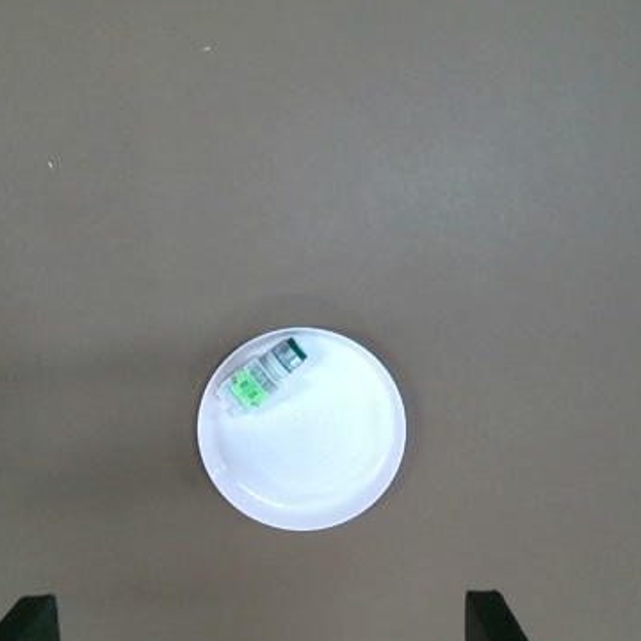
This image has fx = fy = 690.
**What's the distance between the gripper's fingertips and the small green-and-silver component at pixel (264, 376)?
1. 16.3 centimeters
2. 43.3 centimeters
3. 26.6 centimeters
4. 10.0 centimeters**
2

